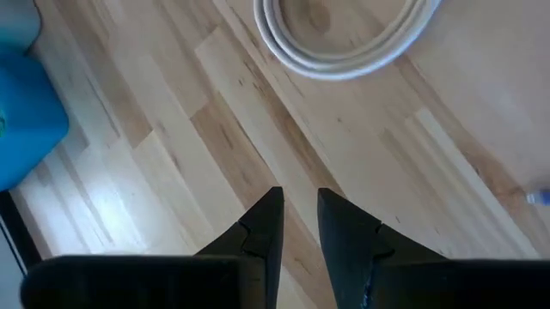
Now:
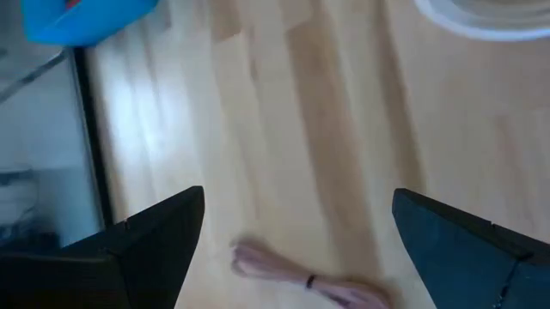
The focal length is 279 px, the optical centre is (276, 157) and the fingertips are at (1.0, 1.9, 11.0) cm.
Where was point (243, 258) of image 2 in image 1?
out of view
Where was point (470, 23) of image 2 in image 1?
[331, 71]
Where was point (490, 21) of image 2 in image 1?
[343, 65]
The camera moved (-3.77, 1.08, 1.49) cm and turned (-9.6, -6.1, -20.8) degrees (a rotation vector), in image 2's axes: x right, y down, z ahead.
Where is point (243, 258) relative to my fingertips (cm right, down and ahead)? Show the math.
In image 1: out of view, so can't triangulate
Depth by eye ≈ 28.5 cm
Right of the camera ≈ -3.4 cm
Down from the camera ≈ 10.5 cm
Offset = (right, down, depth) - fingertips = (-3.4, 10.5, 28.5) - (1.0, 1.9, 11.0) = (-4.4, 8.6, 17.5) cm
Is that point where the fingertips would close? no
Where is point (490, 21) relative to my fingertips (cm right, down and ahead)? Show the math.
In image 1: (343, 65)
Lens distortion: small
With the camera's turn undone = (343, 65) rotated by (9.6, 6.1, 20.8) degrees = (421, 46)
Shift in x = 421 - 490 = -69 px
Pixels from centre = 421 - 276 = 145 px
Depth = (focal length × move right - pixels from centre × move ahead) / shift = (279 × (-3.77) - 145 × 1.49) / (-69) = (-1051.83 - 216.05) / (-69) = -1267.88 / (-69) = 18.4 cm
Right of the camera ≈ 14.3 cm
Down from the camera ≈ -9.1 cm
Offset = (right, down, depth) - fingertips = (14.3, -9.1, 18.4) - (1.0, 1.9, 11.0) = (13.3, -11.0, 7.4) cm
Is that point where the fingertips would close? no
